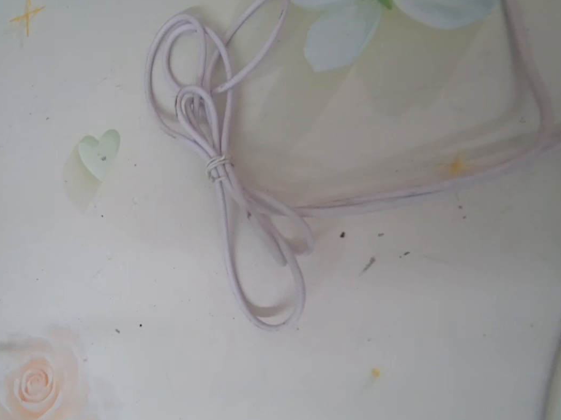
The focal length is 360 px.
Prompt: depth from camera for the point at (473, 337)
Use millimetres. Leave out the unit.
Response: 193

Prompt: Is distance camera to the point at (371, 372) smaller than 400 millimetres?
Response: Yes.

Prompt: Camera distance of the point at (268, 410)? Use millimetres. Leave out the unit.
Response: 190

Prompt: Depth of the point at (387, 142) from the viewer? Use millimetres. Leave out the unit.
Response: 218

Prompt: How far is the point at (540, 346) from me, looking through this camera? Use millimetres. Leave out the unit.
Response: 191

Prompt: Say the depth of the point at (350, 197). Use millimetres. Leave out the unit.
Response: 214

